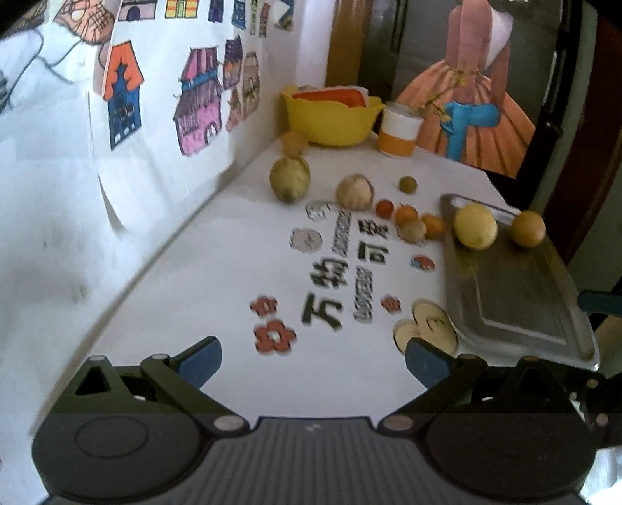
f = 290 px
Which horizontal direction in the camera image points from the yellow-green fruit at (x=290, y=176) toward the white-and-orange cup: right or left?

right

If a flashlight at the white-and-orange cup were aimed straight at the yellow-green fruit at (x=290, y=176), which way across the photo would its beam point, right or left?

left

Rotate this image 180 degrees: would the round yellow fruit at (x=474, y=222) then appear lower than the white-and-orange cup?

no

Compared with the white-and-orange cup, does the round yellow fruit at (x=474, y=222) need the focus ring turned more toward minimum focus?

yes

